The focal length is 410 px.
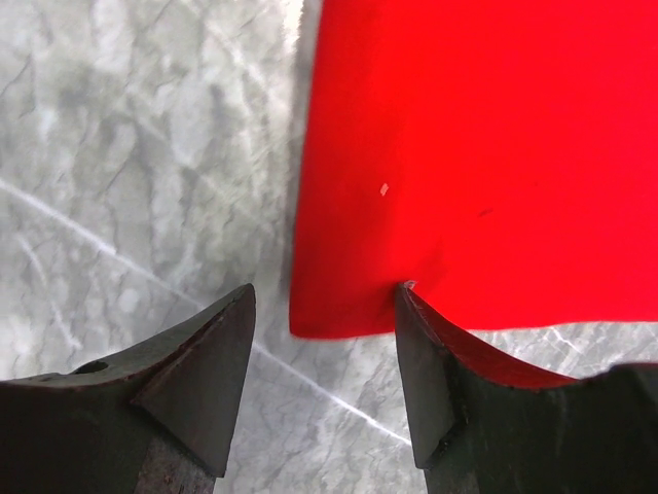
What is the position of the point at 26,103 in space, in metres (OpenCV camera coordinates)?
(-0.088, -0.040, 0.114)

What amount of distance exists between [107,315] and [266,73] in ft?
0.334

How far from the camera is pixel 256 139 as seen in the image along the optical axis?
0.443ft

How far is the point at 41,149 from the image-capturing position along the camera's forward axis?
4.70 inches

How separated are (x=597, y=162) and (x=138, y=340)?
199mm

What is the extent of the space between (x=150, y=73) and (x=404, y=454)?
0.712ft

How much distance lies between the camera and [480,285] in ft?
0.588

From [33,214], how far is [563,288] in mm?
216

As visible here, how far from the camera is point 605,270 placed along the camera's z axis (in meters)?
0.192

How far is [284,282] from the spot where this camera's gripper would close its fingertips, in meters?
0.019

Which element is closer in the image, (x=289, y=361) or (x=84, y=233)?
(x=84, y=233)

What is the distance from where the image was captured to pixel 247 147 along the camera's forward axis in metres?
0.135

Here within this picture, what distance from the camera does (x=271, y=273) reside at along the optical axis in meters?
0.156

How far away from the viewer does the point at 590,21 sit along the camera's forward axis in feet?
0.472

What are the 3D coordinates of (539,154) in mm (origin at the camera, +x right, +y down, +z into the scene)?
(80, -36, 160)

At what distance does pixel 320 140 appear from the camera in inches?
5.44

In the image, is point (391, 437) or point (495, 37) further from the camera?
point (391, 437)

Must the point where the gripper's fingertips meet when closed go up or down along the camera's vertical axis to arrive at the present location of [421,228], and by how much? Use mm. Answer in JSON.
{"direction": "up", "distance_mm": 25}

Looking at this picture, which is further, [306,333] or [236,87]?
[306,333]

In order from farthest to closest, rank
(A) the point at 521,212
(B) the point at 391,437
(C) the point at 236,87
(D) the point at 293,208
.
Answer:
(B) the point at 391,437 > (A) the point at 521,212 > (D) the point at 293,208 > (C) the point at 236,87

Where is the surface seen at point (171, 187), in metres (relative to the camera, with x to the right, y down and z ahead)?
(-0.055, -0.019, 0.134)

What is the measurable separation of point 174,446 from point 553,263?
0.171 metres

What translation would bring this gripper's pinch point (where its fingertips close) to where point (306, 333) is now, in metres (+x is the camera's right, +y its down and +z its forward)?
(-0.007, 0.019, 0.022)

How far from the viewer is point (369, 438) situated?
0.688 ft

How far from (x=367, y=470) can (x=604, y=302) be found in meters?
0.152

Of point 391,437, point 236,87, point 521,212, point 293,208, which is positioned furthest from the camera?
point 391,437

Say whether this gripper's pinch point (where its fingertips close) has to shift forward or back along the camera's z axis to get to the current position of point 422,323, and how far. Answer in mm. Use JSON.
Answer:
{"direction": "back", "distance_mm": 45}
